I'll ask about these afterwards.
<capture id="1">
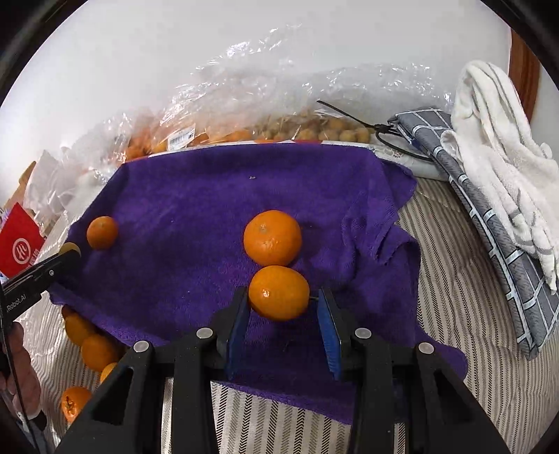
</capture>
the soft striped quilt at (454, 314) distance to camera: 11.5cm
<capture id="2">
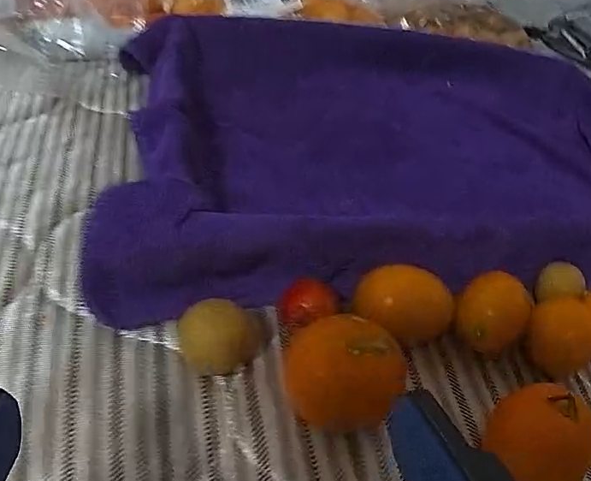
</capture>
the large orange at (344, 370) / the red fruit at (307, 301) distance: 3.7cm
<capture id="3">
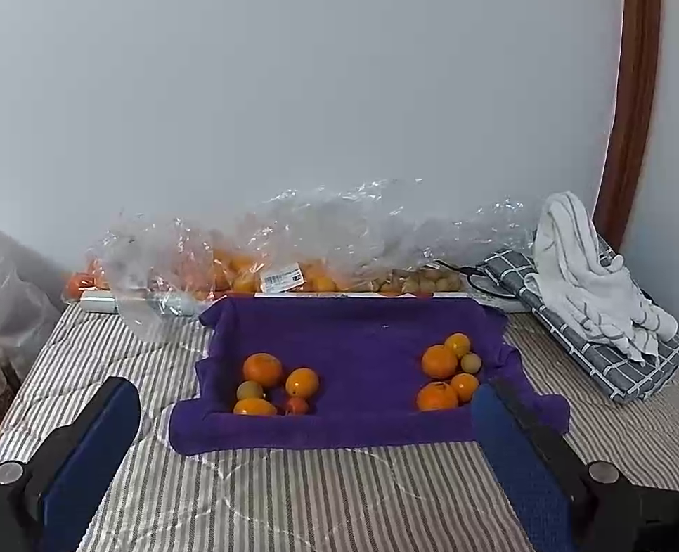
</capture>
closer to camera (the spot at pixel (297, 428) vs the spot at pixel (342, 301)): The spot at pixel (297, 428)
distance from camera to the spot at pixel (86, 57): 48.5cm
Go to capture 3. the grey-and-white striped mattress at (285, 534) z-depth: 30.1cm
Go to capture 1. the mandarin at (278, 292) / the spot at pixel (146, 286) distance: 12.3cm
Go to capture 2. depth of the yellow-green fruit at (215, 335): 17.1cm
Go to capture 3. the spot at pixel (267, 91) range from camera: 56.6cm
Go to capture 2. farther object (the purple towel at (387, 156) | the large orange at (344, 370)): The purple towel
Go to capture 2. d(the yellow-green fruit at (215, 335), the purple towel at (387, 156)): 16.2cm
